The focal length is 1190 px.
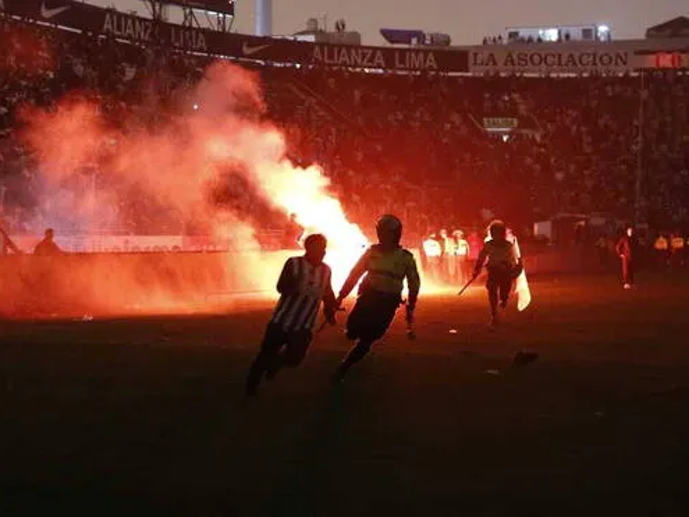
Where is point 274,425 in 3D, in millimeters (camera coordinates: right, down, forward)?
(-541, 1297, 9227)

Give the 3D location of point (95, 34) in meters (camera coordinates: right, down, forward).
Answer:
(-9.02, -8.12, 42.93)

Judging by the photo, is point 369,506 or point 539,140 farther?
point 539,140

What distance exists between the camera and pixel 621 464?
7809 mm

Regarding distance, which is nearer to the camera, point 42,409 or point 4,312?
point 42,409

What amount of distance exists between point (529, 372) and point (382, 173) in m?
37.2

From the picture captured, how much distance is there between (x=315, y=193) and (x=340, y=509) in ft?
83.8

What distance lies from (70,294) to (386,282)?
12.3 metres

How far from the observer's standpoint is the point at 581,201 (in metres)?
56.9

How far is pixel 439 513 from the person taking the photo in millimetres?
6391

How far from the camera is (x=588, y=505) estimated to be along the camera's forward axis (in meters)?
6.63

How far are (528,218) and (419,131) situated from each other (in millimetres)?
7224

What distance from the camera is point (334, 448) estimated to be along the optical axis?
8.33 metres

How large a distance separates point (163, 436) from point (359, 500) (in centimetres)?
245

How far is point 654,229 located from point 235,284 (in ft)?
106

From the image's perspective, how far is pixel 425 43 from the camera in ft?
239

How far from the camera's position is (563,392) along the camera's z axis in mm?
11344

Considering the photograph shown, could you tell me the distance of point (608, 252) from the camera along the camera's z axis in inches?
2047

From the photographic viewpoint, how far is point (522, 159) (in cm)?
5782

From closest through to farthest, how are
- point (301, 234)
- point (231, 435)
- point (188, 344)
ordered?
point (231, 435), point (188, 344), point (301, 234)

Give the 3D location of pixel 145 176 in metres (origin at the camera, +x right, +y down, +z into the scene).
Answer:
(-5.73, -2.37, 34.17)

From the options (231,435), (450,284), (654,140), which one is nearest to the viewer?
(231,435)

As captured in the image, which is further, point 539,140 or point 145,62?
point 539,140
